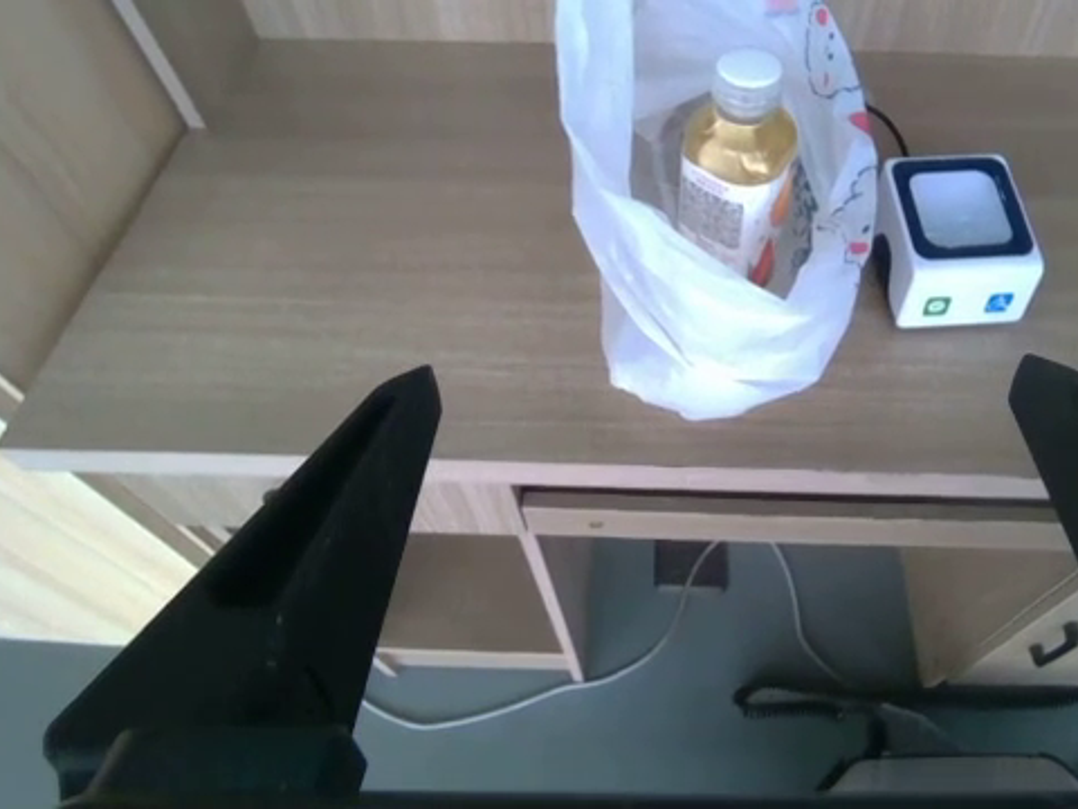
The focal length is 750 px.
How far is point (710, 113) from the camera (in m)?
0.436
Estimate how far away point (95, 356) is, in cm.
51.6
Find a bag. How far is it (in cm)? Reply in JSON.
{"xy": [699, 338], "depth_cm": 40.9}
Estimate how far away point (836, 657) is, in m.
1.100
